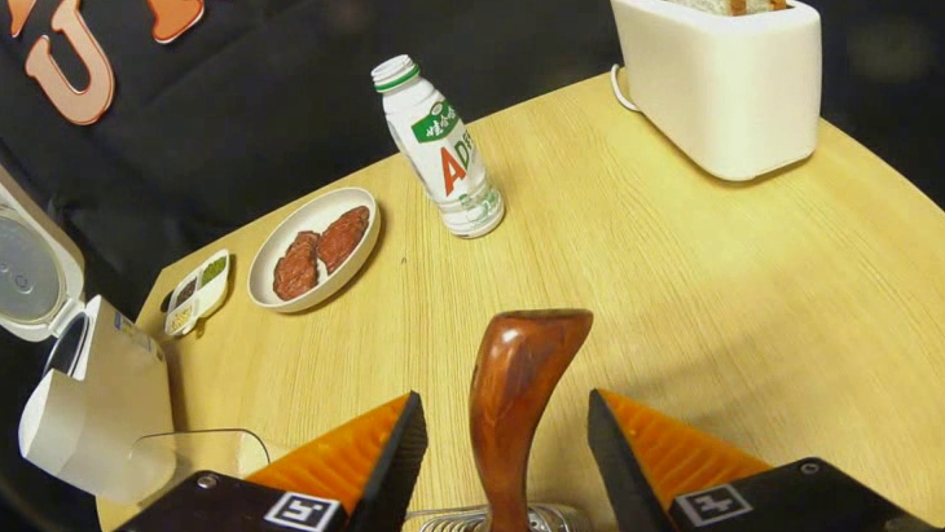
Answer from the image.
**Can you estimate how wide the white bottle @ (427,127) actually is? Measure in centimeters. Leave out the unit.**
5.7

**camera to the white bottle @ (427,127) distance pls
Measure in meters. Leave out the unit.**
0.316

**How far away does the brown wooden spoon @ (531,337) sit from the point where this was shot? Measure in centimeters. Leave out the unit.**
9.8

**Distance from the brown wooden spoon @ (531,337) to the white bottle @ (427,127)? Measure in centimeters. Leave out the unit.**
25.4

